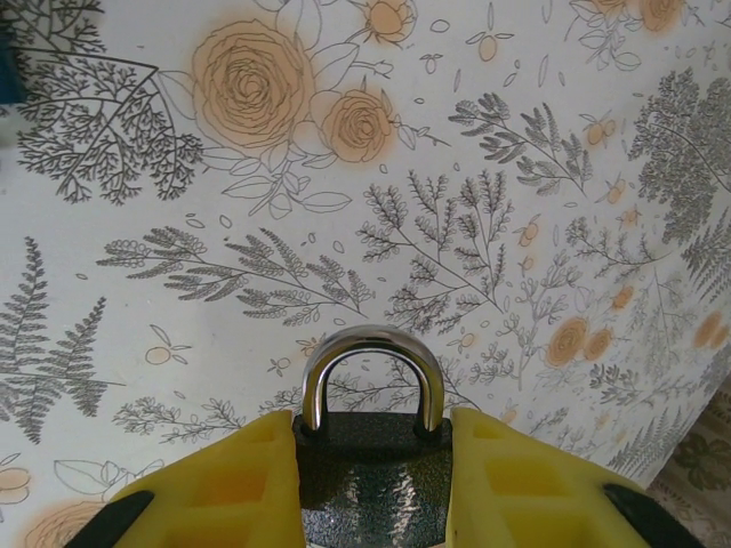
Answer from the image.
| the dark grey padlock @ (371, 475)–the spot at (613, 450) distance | 447 mm |
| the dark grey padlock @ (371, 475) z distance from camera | 83 mm |
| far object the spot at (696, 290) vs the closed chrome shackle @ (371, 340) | the spot at (696, 290) |
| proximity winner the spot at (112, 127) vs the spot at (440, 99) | the spot at (112, 127) |
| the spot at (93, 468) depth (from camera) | 175 mm |
